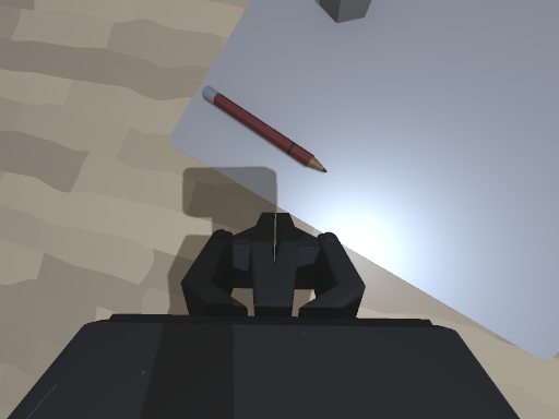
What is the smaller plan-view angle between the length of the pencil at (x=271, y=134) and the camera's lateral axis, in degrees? 36
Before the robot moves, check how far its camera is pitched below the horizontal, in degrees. 83
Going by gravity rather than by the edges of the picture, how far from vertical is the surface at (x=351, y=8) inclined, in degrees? 0
